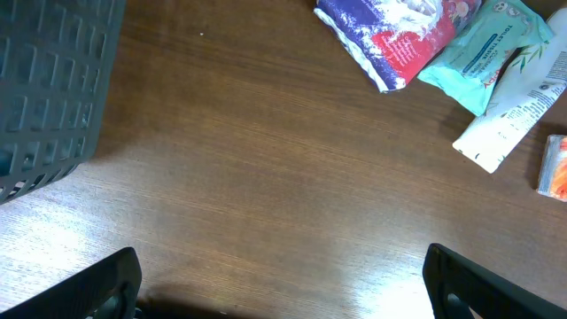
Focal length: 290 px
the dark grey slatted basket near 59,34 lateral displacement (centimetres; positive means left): +18.1
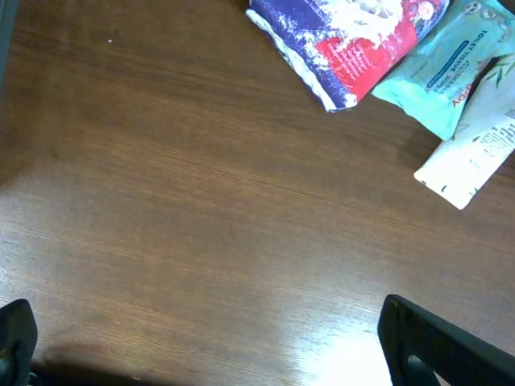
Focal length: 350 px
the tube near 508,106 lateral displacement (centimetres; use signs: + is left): -27.4
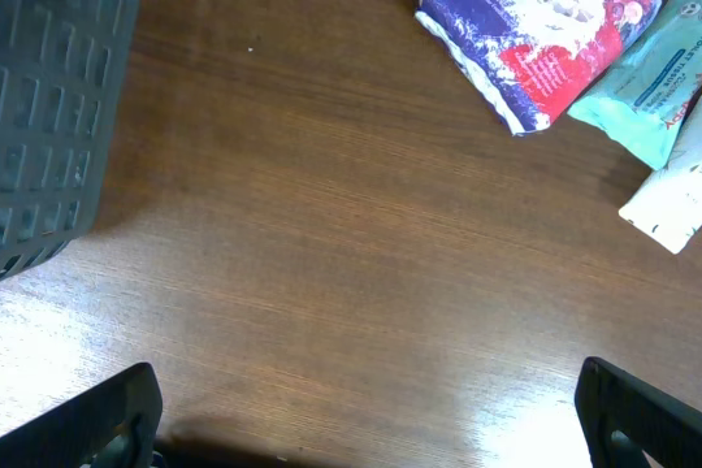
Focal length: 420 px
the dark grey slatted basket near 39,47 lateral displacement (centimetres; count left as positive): +18.0
